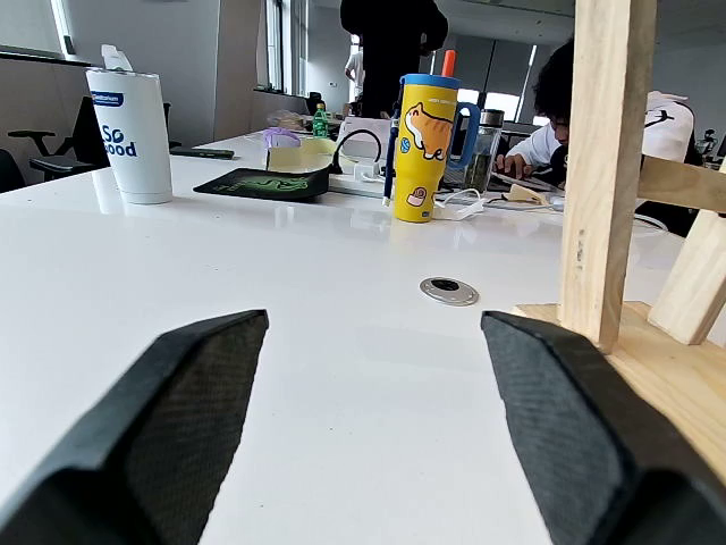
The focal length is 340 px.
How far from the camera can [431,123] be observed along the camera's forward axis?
51.1cm

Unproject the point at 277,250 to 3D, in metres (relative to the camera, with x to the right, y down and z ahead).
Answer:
(-0.110, -0.056, 0.404)

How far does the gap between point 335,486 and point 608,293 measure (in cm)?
18.9

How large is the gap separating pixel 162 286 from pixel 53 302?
73 mm

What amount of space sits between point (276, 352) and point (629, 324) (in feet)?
0.928

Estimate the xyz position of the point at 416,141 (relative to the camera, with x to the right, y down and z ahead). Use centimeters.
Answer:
(7.1, -23.9, 52.6)

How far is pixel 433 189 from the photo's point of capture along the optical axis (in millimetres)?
570

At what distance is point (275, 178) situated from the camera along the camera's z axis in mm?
787

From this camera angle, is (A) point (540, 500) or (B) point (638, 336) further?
(B) point (638, 336)

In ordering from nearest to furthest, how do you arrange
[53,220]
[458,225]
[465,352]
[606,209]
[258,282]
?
[606,209]
[465,352]
[258,282]
[53,220]
[458,225]

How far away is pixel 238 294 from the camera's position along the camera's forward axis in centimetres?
30.2

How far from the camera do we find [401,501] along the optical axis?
0.154 meters

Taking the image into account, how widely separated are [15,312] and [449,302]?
0.339m

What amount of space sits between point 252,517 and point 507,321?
0.430 ft

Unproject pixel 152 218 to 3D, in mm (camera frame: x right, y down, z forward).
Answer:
(-291, -105, 459)

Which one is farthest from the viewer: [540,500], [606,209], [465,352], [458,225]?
[458,225]

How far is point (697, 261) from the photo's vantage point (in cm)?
25.2

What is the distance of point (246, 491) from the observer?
15.1 cm

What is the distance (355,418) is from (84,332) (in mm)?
197

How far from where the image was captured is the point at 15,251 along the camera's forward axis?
0.332m

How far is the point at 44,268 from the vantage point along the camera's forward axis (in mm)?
306

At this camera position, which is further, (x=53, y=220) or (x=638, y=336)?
(x=53, y=220)

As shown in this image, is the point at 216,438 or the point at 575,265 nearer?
the point at 216,438
